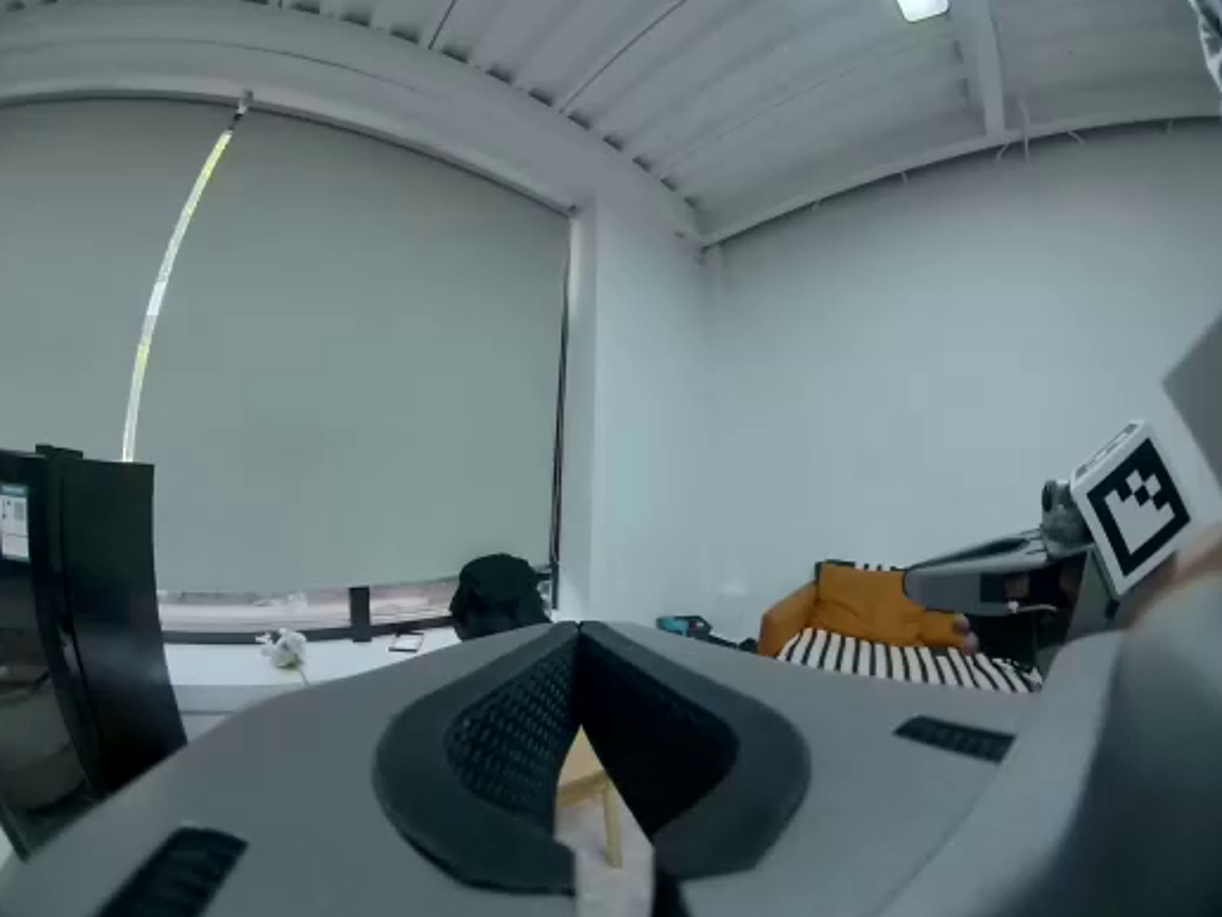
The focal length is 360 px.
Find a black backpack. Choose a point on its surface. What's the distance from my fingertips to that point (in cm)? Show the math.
Where the fingertips would meet: pixel (599, 613), depth ≈ 11.0 cm
Black backpack: pixel (498, 598), depth ≈ 131.7 cm
Forward = object depth - fingertip depth = 131.7 - 11.0 = 120.7 cm
Right of the fingertips ≈ -30.3 cm
Down from the fingertips ≈ 52.8 cm
Distance = √(forward² + right² + down²) = √(120.7² + (-30.3)² + 52.8²) = 135.2 cm
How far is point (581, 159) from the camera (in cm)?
156.5
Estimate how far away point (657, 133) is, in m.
1.566
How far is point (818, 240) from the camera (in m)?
1.687
